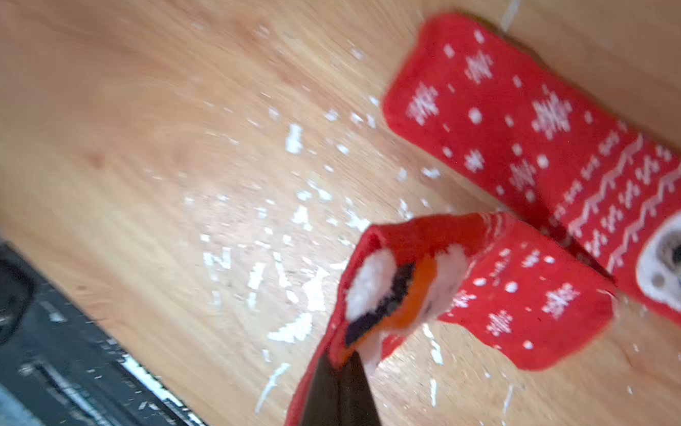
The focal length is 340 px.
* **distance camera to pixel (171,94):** 268 millimetres
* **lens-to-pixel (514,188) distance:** 234 millimetres
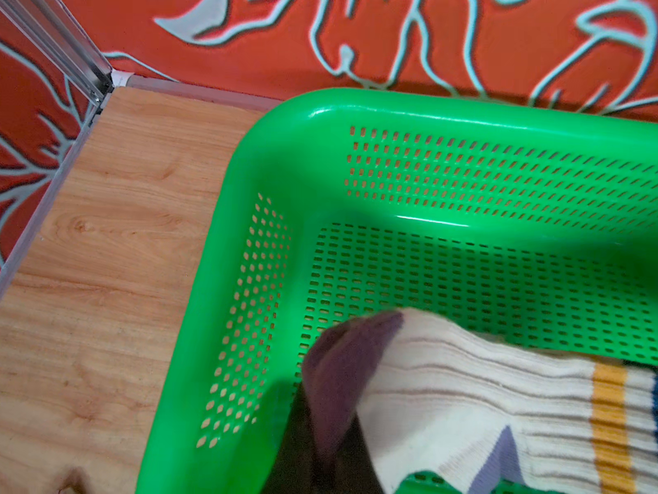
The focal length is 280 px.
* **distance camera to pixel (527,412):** 146 millimetres
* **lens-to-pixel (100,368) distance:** 213 millimetres
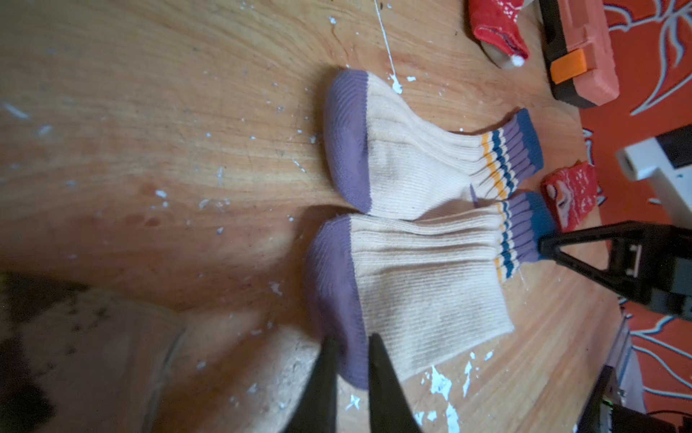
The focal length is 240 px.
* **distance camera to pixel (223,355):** 94 millimetres
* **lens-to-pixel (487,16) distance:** 233 millimetres
